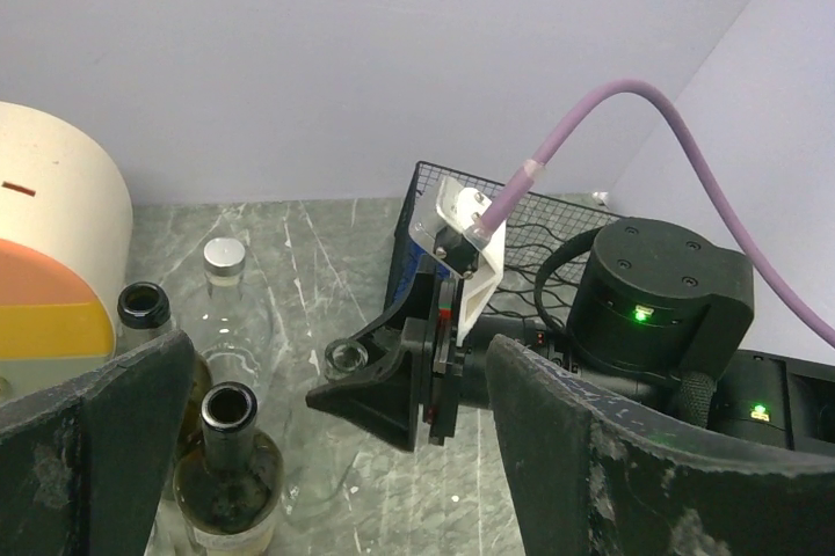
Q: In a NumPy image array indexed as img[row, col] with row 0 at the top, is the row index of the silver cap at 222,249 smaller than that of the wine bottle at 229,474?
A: Yes.
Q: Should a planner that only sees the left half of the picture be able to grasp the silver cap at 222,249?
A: Yes.
